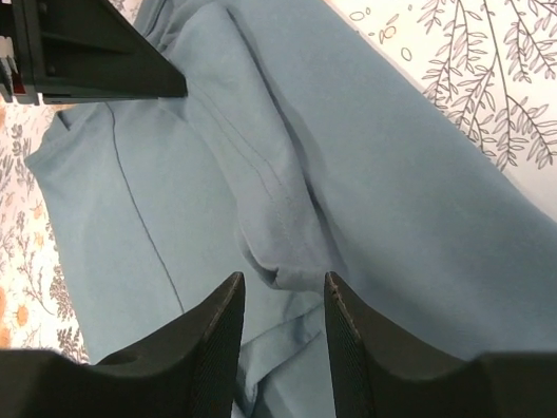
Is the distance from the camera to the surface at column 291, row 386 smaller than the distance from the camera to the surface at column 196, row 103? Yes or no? yes
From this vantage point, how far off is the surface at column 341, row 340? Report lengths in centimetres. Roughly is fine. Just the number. 10
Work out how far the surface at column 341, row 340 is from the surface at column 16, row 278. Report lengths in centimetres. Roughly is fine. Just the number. 39
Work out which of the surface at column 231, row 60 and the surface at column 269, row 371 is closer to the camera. surface at column 269, row 371
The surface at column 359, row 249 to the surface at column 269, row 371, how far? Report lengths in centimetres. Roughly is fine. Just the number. 7
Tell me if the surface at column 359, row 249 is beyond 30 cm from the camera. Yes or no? no
